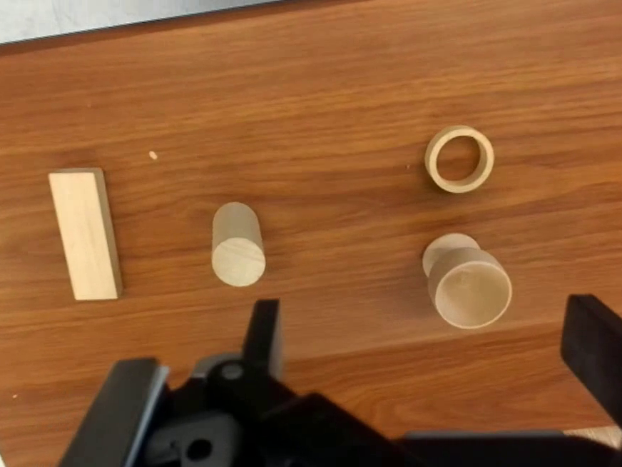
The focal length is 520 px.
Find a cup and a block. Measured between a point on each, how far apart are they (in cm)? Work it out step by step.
Cup: pixel (471, 293), depth ~ 34.0 cm
Block: pixel (85, 235), depth ~ 35.5 cm
Gap in the image plane ~ 26.1 cm
Depth gap = 35.5 - 34.0 = 1.5 cm
Total distance = sqrt(gap in the image plane**2 + depth gap**2) = sqrt(26.1**2 + 1.5**2) = 26.1 cm
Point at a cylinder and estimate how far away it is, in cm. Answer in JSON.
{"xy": [238, 246], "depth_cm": 31.0}
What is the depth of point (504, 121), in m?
0.350
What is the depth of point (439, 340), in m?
0.416
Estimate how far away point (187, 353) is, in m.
0.411
